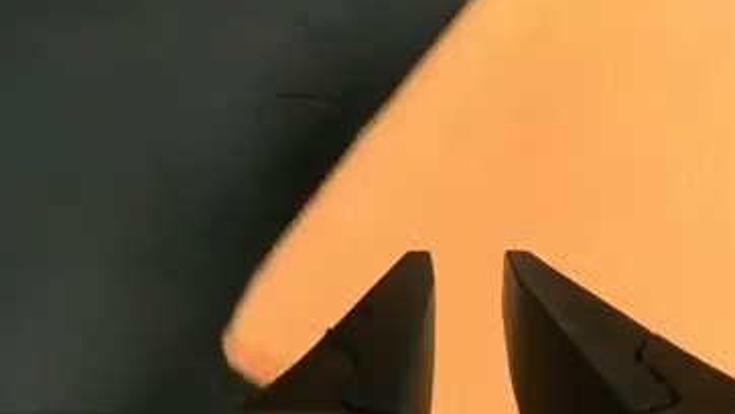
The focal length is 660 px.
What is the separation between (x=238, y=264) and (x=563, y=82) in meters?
0.09

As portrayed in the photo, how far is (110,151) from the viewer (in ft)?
0.49

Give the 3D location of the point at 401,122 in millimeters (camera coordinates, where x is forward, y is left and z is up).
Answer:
(148, -8, 19)

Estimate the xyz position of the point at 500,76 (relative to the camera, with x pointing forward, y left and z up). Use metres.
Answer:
(0.144, -0.030, 0.029)

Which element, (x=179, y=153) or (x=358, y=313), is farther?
(x=179, y=153)

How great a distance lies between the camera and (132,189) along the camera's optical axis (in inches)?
5.98

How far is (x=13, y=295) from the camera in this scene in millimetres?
155

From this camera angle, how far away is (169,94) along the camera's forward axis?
0.487 feet

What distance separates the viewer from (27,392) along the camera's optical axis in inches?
6.24

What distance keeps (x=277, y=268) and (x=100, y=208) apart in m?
0.04

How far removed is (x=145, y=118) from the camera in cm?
14.9

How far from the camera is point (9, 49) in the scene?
5.75 inches

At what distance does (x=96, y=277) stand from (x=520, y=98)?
10.5cm

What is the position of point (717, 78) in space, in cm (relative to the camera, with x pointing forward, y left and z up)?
(14.5, -8.1, 3.0)

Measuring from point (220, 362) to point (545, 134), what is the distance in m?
0.09

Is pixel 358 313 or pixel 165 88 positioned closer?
pixel 358 313

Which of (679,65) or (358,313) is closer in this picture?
(358,313)

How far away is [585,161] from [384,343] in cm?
9.2

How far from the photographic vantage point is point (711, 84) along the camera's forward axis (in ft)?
0.47

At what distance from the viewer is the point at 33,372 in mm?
158

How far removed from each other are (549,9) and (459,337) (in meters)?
0.08
